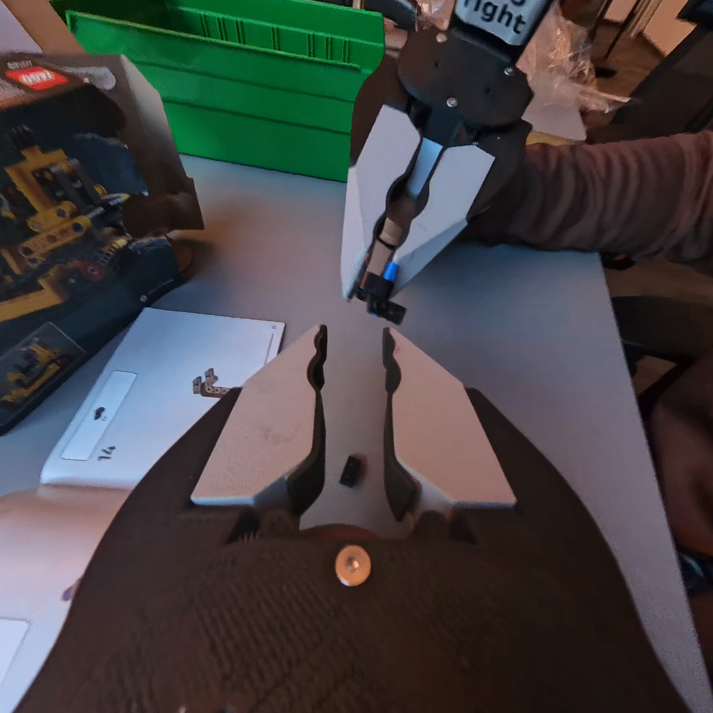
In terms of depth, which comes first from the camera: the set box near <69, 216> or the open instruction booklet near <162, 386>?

The set box is nearer.

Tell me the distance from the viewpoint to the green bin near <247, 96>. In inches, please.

Approximately 11.0 inches.

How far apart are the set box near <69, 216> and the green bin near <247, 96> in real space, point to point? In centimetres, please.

21.9 centimetres

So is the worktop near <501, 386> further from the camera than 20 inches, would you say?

No

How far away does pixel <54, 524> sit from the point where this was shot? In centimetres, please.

Roughly 12.4 centimetres from the viewpoint.

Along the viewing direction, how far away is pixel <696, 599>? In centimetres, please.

Roughly 18.4 centimetres from the viewpoint.

